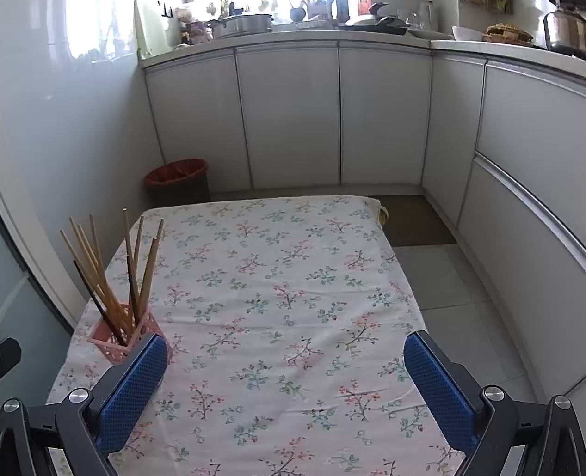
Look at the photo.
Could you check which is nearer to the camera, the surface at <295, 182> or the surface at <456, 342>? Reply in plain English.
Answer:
The surface at <456, 342> is nearer.
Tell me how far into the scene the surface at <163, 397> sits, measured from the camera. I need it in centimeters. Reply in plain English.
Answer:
Maybe 31.9 cm.
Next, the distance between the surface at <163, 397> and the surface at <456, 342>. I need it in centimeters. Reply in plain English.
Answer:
About 75.8 cm apart.
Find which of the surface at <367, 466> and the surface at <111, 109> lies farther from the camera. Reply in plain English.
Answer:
The surface at <111, 109> is the farther one.
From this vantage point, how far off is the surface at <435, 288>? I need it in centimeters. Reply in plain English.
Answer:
Its depth is about 86.7 cm.
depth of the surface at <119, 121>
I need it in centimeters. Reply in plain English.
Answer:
It's 74.2 cm away.
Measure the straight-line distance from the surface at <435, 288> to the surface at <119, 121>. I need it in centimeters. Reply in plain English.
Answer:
~118.8 cm
